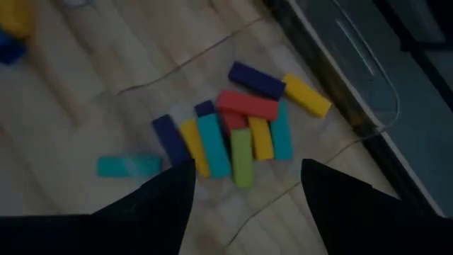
[request] With respect to the long yellow-green plastic brick located at (301, 93), does a leftward slide of the gripper in the camera image move it away from it or toward it?
[reply] Away from it.
[request] If you crop this photo from the top edge downward, is the green block located at (241, 135) the last of the two to be cut away, compared with the long yellow-green plastic brick located at (301, 93)?
[reply] Yes.
[request] Counting pixel columns from the left edge, does the long yellow-green plastic brick located at (301, 93) come after the middle column?
[reply] Yes.
